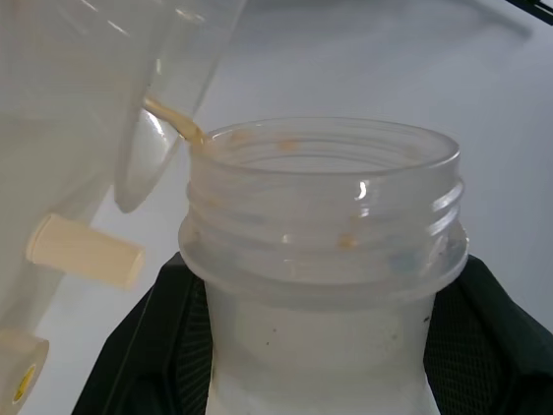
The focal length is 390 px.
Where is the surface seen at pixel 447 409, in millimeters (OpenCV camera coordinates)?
(32, 38, 72)

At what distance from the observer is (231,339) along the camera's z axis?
0.241ft

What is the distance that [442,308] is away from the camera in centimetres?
7.5

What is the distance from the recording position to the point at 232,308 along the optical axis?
6.9 centimetres

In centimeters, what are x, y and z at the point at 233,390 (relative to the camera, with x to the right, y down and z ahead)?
(-0.9, 3.8, 8.0)

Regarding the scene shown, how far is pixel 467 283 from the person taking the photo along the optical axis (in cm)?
7.1

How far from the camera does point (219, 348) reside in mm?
77

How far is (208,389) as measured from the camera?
76mm

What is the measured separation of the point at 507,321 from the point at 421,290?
14mm

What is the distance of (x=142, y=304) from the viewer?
6.7cm

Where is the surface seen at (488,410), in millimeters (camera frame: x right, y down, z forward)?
(35, 33, 63)

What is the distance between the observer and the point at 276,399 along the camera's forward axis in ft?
0.256

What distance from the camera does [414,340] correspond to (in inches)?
2.98
